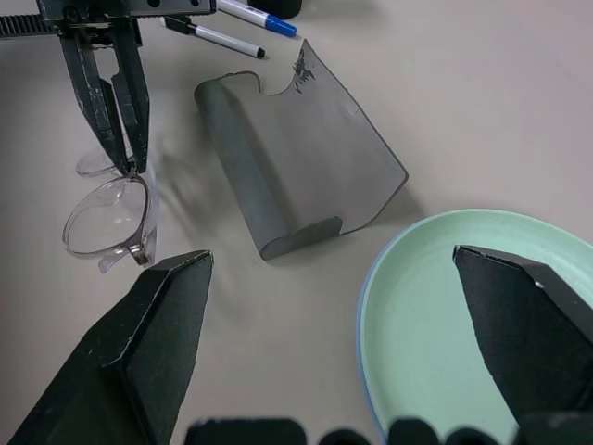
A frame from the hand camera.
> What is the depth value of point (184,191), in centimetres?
23.6
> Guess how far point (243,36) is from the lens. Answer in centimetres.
32.6
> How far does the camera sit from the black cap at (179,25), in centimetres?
31.2
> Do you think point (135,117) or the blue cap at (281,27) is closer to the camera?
point (135,117)
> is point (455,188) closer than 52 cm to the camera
Yes.
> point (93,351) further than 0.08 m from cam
No.
